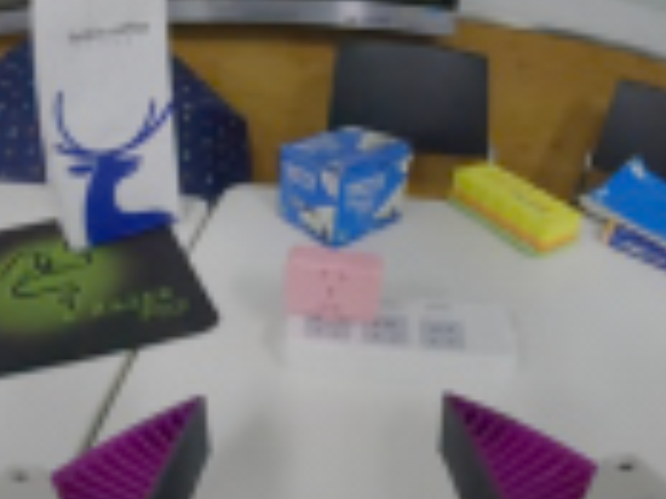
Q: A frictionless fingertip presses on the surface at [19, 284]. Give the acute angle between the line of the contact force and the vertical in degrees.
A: approximately 1 deg
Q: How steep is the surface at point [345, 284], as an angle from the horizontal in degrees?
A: approximately 85 deg
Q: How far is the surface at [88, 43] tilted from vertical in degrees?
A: approximately 4 deg
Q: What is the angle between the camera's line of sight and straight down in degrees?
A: approximately 58 deg
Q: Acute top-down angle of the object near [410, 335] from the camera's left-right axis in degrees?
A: approximately 2 deg
